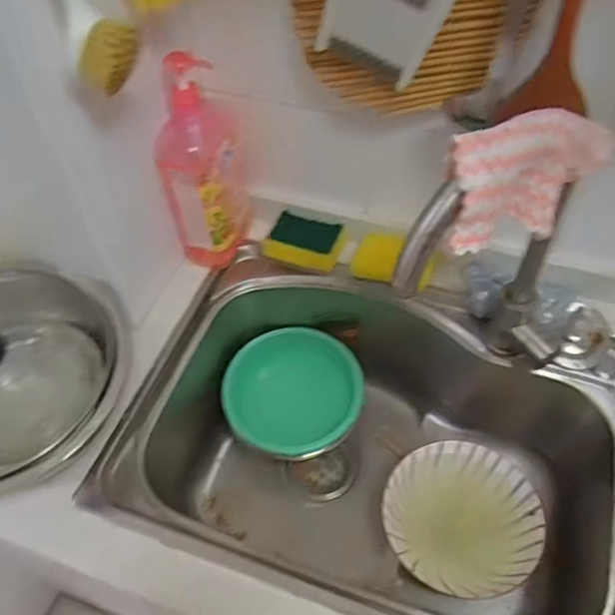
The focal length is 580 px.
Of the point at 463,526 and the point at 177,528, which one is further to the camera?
the point at 463,526

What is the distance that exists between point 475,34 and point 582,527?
2.074 ft

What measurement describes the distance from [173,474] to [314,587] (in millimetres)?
280

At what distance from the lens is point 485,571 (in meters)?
0.713

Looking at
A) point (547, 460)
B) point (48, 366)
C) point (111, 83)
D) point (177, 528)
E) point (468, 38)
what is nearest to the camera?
point (111, 83)

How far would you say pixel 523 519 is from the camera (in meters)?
0.731

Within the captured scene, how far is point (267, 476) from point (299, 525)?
8.5 cm

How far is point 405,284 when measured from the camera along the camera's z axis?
0.452 metres

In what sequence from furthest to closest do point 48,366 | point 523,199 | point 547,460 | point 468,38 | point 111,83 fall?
point 547,460
point 48,366
point 468,38
point 111,83
point 523,199

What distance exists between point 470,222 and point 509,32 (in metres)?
0.221

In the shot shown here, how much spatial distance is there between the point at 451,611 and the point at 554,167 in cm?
57.9

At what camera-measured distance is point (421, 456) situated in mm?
797

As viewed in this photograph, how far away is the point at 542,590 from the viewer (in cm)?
74.0

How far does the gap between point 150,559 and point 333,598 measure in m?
0.189

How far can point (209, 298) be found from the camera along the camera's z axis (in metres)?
0.793

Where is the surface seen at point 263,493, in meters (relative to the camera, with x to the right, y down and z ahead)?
(-0.065, 0.274, 0.855)

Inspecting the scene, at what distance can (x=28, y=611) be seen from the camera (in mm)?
1157

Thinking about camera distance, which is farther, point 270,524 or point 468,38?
point 270,524

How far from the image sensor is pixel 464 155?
40.8cm

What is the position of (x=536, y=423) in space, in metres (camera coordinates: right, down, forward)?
(0.319, 0.162, 0.810)

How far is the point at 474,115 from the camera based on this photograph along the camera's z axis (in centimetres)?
60.1

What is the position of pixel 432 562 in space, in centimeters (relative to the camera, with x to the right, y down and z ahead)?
(15.8, 32.2, 73.3)
